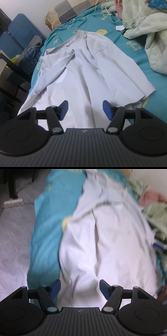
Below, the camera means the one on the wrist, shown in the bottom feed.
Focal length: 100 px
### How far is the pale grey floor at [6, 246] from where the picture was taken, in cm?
46.3 cm

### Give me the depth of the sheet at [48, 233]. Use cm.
20.7 cm

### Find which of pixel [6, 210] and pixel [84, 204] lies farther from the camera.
pixel [6, 210]

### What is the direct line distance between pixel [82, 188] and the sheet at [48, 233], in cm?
22.6 cm

